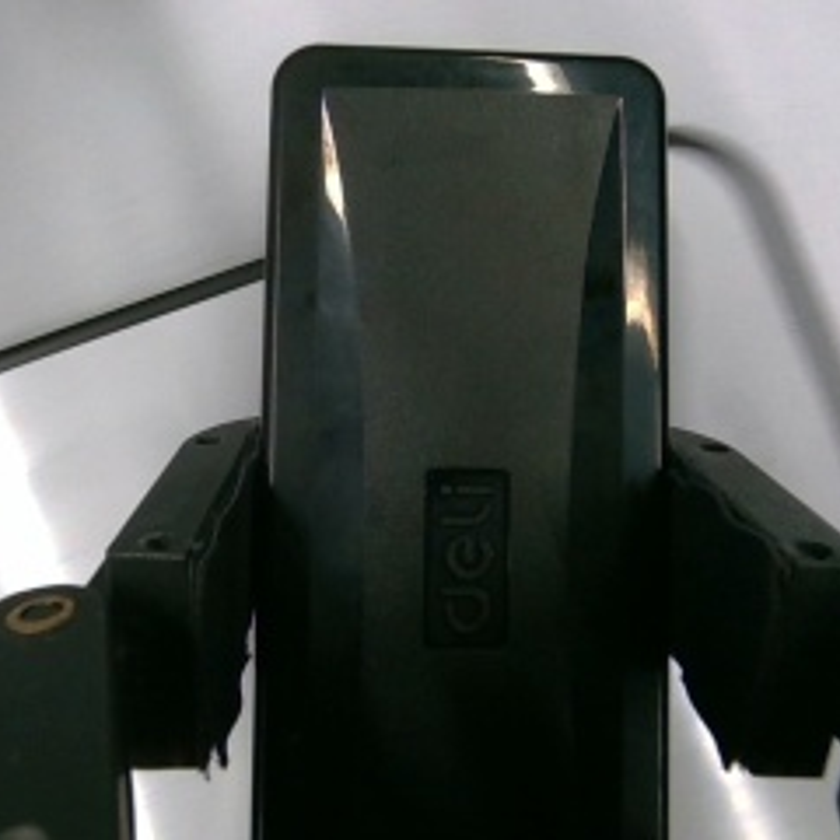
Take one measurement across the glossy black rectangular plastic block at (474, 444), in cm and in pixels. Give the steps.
True span ≈ 4.1 cm
Opposite edges: (267, 444), (659, 444)
Span in pixels = 659 − 267 = 392 px
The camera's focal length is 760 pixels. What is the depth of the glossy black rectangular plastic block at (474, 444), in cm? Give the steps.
Distance from the camera = focal length × true span / span in pixels = 760 × 4.1 / 392 = 7.9 cm
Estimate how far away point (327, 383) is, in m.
0.079
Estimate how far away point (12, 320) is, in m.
0.119
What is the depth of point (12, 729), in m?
0.048
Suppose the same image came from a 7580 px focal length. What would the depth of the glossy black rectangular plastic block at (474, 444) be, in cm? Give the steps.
Distance from the camera = focal length × true span / span in pixels = 7580 × 4.1 / 392 = 79.3 cm
